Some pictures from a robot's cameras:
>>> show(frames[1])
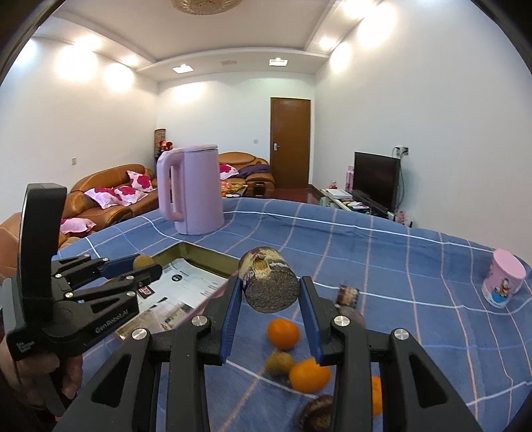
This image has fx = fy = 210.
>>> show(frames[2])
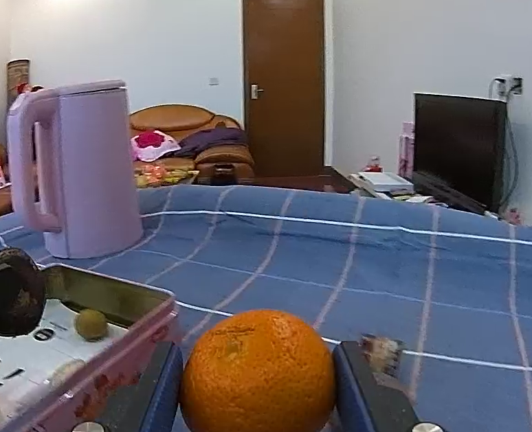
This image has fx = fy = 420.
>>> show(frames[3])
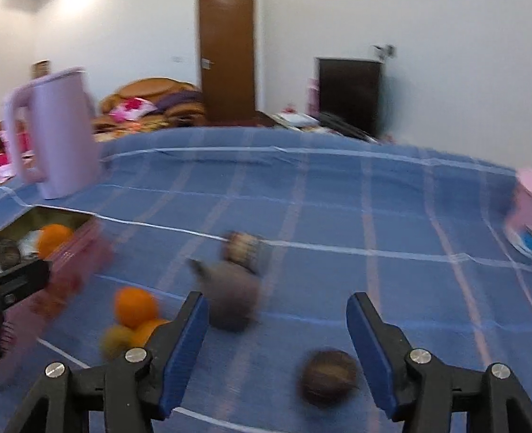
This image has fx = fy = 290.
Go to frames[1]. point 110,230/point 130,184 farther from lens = point 130,184
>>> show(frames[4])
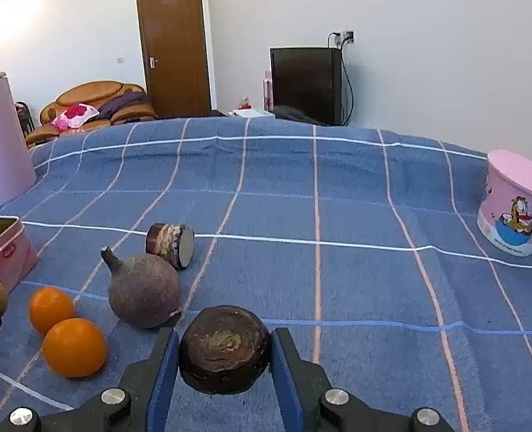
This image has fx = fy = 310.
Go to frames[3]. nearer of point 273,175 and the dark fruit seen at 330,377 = the dark fruit seen at 330,377
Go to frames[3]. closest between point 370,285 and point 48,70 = point 370,285
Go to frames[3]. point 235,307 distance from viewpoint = 0.2 meters
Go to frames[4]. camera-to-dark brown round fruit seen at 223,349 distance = 0.1 meters
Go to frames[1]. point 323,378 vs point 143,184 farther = point 143,184
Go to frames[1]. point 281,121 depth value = 3.9 meters
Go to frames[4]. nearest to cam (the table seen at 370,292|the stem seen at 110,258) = the stem
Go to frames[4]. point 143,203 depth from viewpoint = 0.3 meters
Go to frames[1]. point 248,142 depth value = 4.0 meters
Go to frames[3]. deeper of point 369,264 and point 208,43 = point 208,43
